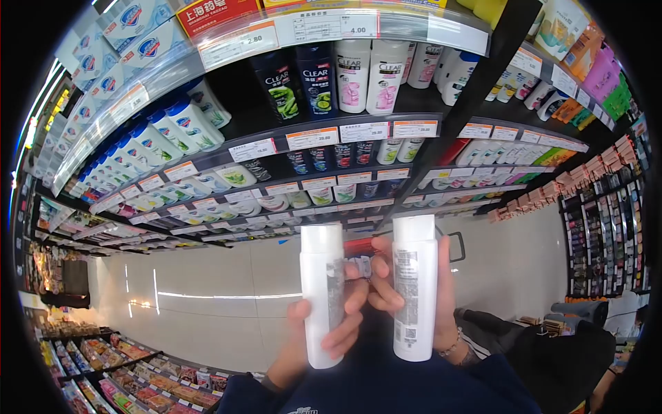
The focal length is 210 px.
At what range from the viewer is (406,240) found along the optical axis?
0.209m

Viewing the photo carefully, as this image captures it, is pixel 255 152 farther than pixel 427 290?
Yes

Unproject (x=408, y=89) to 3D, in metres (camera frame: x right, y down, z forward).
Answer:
(0.161, -0.284, 0.383)

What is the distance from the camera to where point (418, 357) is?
192 millimetres

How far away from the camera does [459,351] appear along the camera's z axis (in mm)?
262

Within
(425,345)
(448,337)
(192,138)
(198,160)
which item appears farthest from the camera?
(198,160)

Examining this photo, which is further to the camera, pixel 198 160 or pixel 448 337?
pixel 198 160

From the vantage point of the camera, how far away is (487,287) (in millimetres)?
1227

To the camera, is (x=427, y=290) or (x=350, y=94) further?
(x=350, y=94)

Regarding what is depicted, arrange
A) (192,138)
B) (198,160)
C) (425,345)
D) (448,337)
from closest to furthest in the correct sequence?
1. (425,345)
2. (448,337)
3. (192,138)
4. (198,160)

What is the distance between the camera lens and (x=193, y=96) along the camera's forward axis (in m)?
0.273

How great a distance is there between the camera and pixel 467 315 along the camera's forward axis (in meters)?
1.230

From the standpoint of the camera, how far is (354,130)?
14.43 inches

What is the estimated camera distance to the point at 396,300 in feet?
0.681

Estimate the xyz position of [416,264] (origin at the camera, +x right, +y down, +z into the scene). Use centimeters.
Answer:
(8.2, 4.6, 20.0)

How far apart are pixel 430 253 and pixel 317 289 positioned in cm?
12.1

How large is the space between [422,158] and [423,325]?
426 mm

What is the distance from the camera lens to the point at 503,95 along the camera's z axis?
13.62 inches

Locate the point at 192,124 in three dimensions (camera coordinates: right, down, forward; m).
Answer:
(-0.248, -0.164, 0.280)

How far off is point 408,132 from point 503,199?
49.90 inches

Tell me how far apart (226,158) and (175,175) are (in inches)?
6.09

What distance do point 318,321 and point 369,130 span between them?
1.077ft

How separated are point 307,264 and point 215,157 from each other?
12.85 inches
